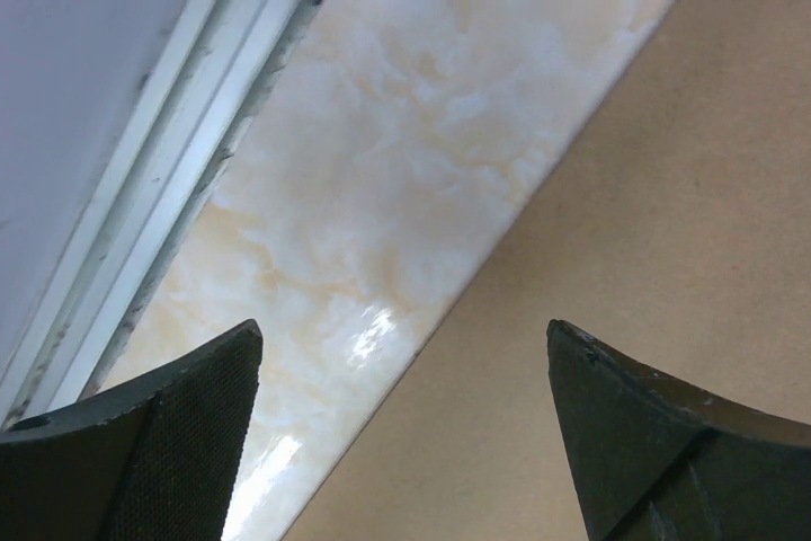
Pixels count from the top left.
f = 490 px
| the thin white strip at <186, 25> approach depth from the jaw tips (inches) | 3.4 |
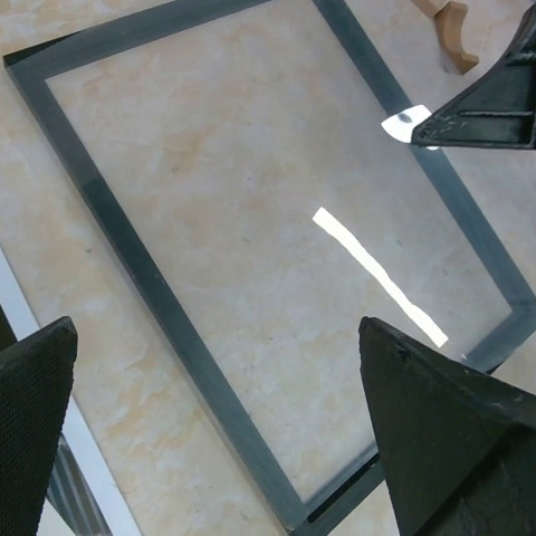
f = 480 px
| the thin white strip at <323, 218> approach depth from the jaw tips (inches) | 9.3 |
